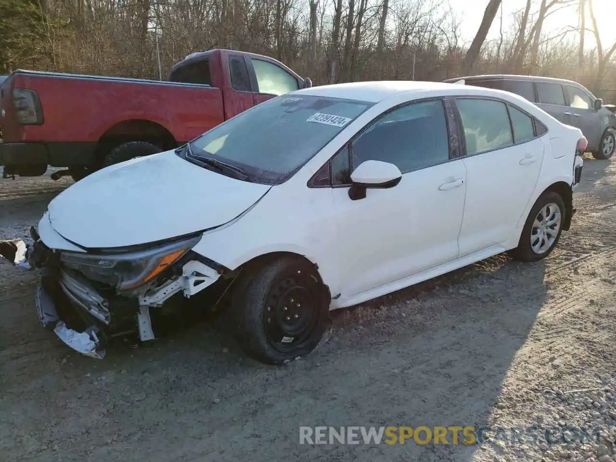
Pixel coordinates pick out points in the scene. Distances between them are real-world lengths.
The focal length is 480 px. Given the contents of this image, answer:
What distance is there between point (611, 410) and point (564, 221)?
2558 millimetres

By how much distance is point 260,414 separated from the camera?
2.71m

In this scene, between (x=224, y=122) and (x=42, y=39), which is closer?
(x=224, y=122)

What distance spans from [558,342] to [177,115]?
5.25 meters

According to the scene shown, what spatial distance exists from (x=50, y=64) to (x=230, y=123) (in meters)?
12.2

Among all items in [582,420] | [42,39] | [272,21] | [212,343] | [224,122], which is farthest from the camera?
[272,21]

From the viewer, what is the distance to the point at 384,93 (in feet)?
12.0

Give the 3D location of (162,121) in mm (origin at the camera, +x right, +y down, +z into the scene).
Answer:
(-1914, -1445, 6371)

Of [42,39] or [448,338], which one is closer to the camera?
[448,338]

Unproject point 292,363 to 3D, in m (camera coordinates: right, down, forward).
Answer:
(-0.10, 0.87, 3.16)

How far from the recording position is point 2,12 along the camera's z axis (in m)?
13.4

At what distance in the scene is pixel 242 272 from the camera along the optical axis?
295 cm

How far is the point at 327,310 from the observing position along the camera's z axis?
3.28m

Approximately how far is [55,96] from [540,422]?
563cm

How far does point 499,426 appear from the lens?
8.74 ft

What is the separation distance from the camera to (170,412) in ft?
8.84

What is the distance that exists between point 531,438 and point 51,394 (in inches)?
106

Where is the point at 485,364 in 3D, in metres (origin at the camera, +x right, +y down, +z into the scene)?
(1.19, 0.89, 3.23)

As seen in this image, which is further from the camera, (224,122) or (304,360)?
(224,122)

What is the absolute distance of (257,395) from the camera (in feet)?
9.37

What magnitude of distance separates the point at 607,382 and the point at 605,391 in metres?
0.11

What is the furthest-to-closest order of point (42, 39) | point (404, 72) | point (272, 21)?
point (404, 72)
point (272, 21)
point (42, 39)

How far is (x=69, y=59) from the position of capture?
1380 centimetres
